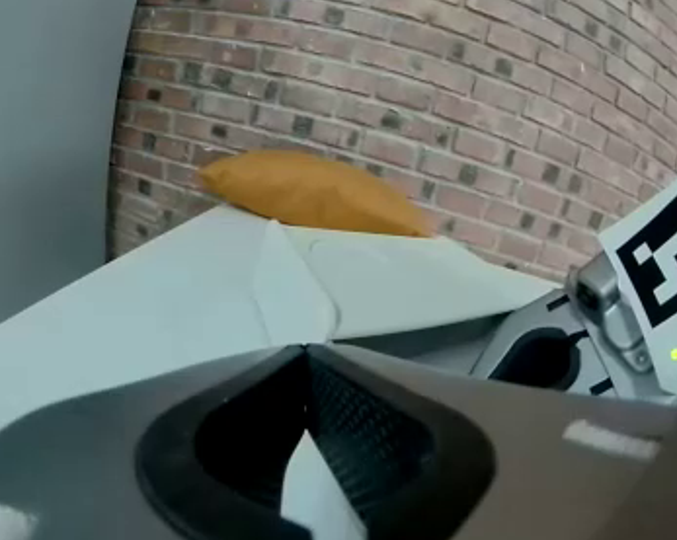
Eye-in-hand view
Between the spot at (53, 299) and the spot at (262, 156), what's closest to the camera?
the spot at (53, 299)

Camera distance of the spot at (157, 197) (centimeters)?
roughly 63.7 centimeters

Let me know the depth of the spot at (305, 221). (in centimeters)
roughly 47.2 centimeters

